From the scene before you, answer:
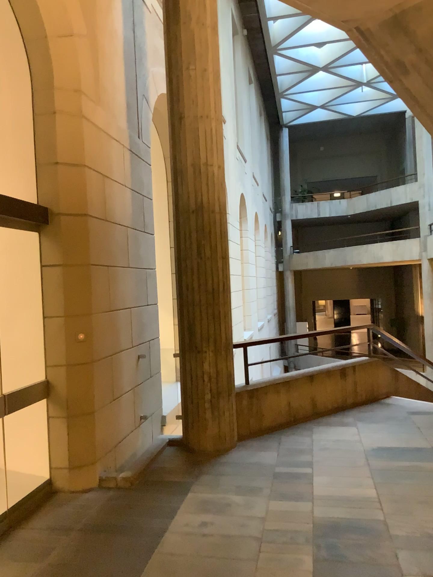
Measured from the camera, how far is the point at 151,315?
4.88m

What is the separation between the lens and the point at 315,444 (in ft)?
14.6

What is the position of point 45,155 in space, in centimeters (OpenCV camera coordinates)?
(-131, -97, 368)

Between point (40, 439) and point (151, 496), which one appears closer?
point (151, 496)

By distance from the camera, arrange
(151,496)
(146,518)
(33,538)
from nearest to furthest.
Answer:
(33,538) < (146,518) < (151,496)

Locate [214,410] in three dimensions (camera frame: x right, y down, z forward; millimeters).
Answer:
(-12, 1175, 4395)

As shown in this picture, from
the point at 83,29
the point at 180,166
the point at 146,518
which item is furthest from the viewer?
the point at 180,166

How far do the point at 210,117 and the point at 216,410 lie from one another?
2.70 meters

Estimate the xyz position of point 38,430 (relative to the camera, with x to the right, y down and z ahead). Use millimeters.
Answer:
(-1379, 1155, 3729)

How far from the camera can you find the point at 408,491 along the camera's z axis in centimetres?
342

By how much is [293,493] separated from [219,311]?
1683 mm

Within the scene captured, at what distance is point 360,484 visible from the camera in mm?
3551

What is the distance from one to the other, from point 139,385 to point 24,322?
1.31m

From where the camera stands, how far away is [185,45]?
173 inches

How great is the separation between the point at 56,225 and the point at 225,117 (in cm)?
202

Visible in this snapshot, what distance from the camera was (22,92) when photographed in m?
3.86

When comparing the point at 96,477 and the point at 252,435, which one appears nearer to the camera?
the point at 96,477

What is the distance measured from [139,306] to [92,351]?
3.30 ft

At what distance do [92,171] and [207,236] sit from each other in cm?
115

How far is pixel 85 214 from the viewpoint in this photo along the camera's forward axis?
377 centimetres

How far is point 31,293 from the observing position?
12.9 ft

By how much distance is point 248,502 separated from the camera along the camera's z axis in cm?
333

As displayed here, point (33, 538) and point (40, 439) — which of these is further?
point (40, 439)
